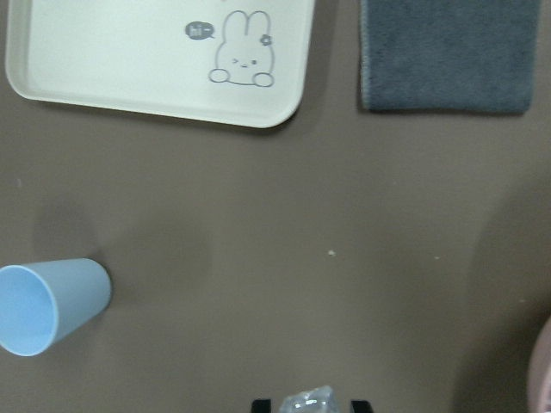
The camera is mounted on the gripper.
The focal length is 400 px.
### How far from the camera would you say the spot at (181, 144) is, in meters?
0.370 m.

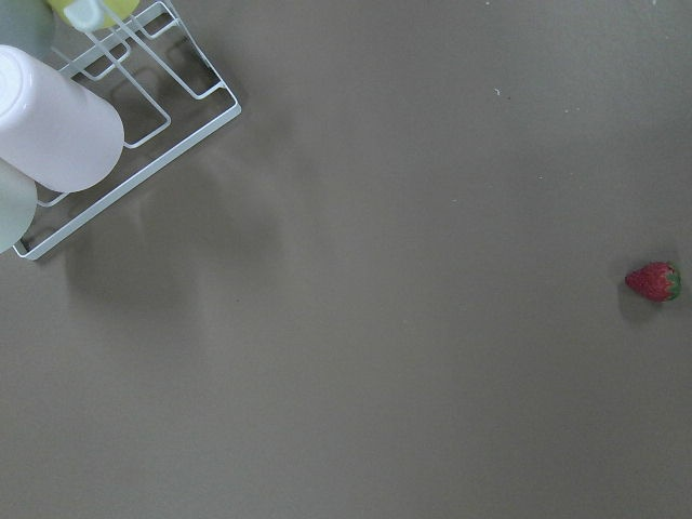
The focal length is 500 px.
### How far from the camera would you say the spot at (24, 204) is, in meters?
0.345 m.

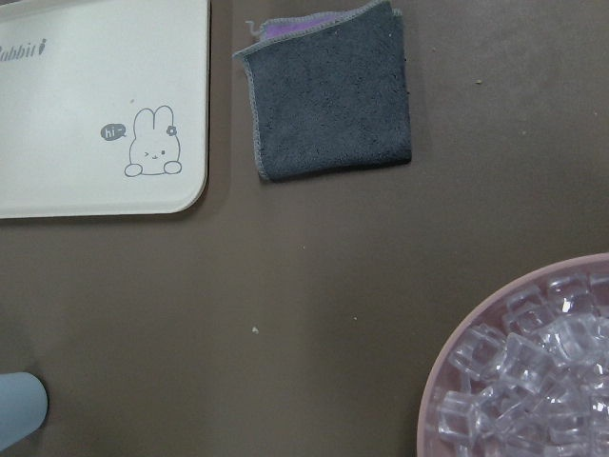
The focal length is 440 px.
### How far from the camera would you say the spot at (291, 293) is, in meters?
0.354 m.

